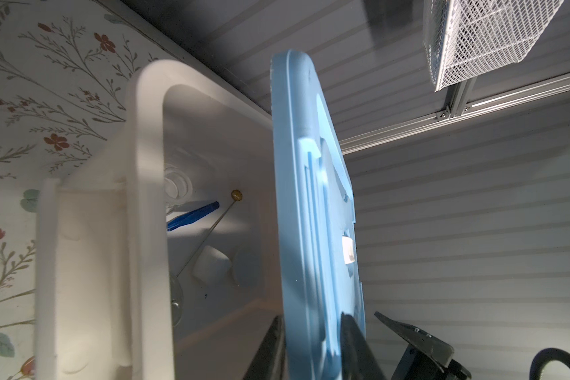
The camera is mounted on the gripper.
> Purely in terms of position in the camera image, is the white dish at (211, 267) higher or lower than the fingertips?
higher
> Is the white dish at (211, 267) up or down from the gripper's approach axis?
down
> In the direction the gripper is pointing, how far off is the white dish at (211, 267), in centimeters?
17.0 centimeters
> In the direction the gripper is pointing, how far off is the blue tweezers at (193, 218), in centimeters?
20.6 centimeters
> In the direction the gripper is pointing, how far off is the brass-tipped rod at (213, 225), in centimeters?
23.2 centimeters
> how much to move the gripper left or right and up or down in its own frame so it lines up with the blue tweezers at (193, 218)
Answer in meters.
left by 0.160 meters; down by 0.072 meters
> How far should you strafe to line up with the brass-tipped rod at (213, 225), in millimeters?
left by 148 millimeters
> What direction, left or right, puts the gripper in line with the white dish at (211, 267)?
left
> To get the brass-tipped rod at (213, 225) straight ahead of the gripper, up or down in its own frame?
down
